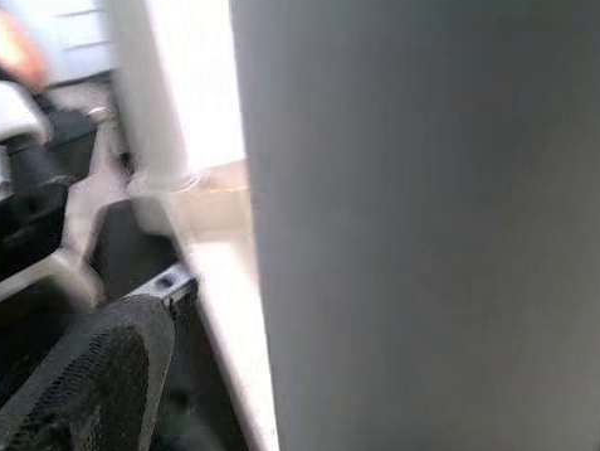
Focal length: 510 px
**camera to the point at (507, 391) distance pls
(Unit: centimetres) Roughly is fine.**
Maybe 5 centimetres.

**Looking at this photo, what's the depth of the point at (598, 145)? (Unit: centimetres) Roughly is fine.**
I'd say 4 centimetres.

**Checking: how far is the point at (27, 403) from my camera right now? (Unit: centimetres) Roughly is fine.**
It's 6 centimetres away.

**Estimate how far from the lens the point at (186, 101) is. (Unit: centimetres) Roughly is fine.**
The point at (186, 101) sits about 38 centimetres away.

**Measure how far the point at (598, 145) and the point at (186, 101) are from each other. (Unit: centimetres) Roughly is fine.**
I get 37 centimetres.

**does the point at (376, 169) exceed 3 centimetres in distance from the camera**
Yep.

